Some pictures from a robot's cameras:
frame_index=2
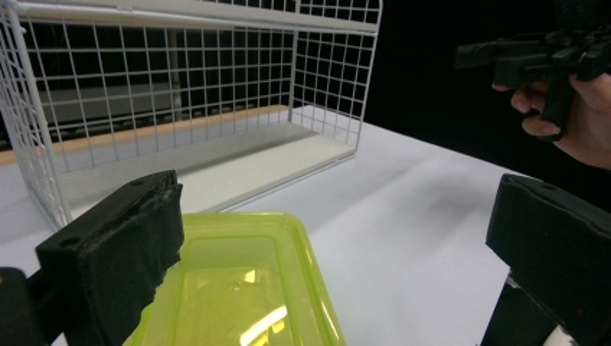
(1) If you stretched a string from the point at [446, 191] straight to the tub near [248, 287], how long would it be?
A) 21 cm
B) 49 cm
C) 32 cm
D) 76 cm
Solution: C
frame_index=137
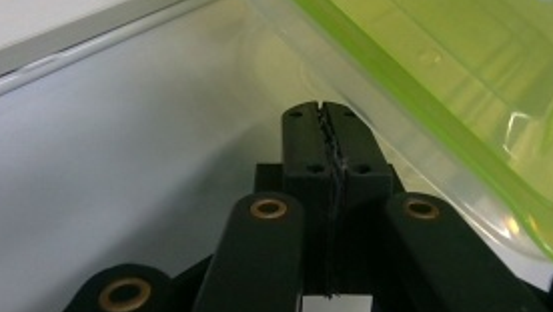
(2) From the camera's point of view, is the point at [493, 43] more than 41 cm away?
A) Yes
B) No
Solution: B
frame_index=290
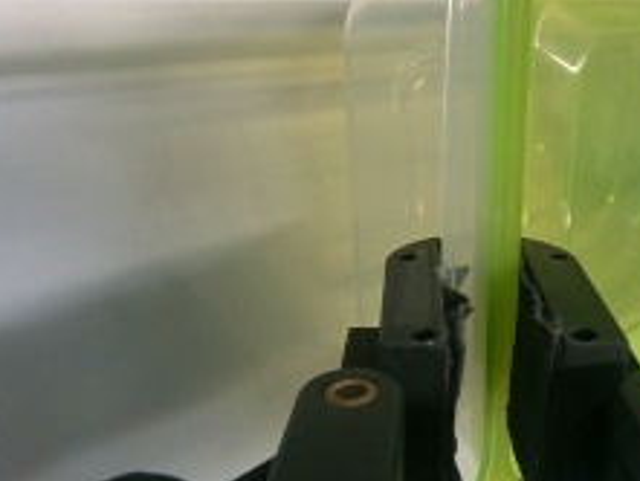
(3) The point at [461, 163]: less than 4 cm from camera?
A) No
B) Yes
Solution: A
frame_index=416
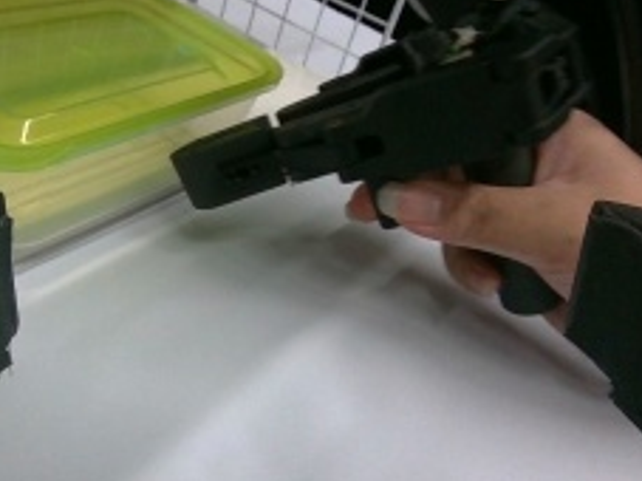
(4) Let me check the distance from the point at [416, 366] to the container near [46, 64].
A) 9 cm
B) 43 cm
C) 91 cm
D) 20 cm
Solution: D
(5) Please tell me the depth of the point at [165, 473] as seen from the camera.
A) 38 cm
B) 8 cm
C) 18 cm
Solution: C
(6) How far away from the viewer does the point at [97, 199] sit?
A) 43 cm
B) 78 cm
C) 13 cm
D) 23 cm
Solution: D
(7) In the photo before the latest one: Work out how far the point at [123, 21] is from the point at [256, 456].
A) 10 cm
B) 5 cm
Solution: A
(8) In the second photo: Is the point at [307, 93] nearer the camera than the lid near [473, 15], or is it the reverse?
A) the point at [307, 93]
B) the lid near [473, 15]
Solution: A
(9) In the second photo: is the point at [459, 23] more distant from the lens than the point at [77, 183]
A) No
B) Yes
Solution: B
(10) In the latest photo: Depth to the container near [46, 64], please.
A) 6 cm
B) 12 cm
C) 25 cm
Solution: C
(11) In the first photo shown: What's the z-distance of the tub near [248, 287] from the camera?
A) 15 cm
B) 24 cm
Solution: B
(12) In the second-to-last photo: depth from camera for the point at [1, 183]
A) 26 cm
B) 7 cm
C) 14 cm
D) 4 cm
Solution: C
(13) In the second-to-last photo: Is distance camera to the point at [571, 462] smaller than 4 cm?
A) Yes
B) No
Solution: B
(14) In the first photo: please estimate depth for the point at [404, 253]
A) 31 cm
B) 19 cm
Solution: A
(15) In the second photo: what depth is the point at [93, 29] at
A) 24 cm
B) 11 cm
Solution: B
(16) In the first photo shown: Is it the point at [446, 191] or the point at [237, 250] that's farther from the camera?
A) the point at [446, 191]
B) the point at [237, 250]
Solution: A
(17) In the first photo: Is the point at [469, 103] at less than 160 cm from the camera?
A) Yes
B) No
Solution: A
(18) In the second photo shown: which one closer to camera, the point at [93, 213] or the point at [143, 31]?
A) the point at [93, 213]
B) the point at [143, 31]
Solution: A
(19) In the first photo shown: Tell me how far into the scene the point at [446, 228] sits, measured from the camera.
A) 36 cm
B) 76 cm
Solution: A
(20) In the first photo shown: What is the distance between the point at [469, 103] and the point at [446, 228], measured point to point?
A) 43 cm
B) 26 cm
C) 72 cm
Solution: A
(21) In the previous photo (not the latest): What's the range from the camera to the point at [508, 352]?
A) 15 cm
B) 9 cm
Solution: B
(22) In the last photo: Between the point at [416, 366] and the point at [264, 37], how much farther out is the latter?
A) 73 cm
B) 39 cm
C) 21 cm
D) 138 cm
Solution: C
